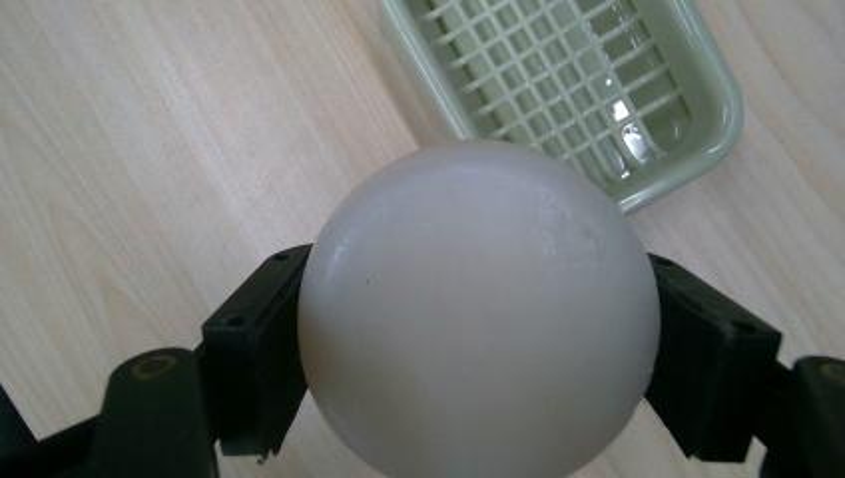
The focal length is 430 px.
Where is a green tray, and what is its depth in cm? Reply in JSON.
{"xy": [590, 80], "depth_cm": 15.5}
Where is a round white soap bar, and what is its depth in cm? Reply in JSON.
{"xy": [479, 307], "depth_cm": 7.2}
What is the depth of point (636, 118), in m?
0.155
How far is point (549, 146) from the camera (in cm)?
16.0
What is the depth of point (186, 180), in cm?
18.5
